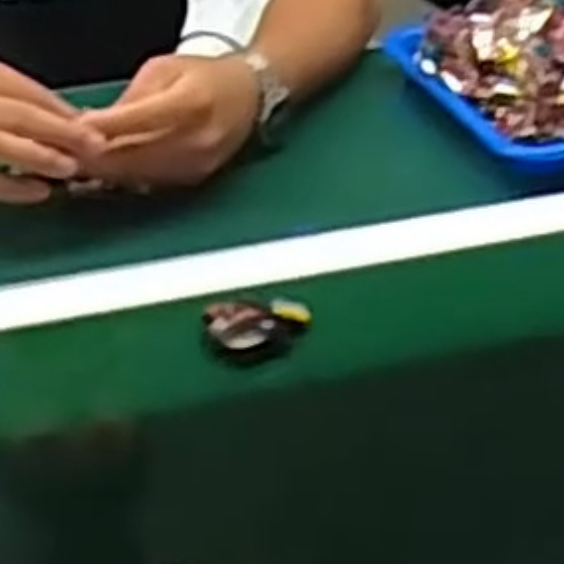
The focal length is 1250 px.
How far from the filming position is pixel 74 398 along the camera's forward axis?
1.024 meters

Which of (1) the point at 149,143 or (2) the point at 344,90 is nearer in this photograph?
(1) the point at 149,143

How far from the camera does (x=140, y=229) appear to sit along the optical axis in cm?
80.5

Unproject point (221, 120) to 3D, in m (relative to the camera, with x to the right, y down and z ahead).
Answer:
(-0.037, -0.099, 0.789)

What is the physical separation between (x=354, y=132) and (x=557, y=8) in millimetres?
158

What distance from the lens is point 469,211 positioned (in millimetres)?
767

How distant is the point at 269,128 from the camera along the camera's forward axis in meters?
0.839

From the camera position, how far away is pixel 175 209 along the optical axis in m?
0.818

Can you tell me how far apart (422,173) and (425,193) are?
2.5 cm

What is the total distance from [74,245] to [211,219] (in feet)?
0.292

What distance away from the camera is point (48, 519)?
1103mm

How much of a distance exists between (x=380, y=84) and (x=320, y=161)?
123 mm

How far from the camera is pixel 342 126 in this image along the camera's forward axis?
0.893 meters

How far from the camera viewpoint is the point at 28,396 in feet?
3.360

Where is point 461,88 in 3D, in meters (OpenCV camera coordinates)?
(0.123, -0.131, 0.874)

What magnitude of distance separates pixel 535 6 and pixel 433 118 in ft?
0.337

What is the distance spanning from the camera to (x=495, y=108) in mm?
848

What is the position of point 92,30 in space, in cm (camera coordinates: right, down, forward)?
(-16.1, -21.1, 109.1)

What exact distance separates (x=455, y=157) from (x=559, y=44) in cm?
10.4
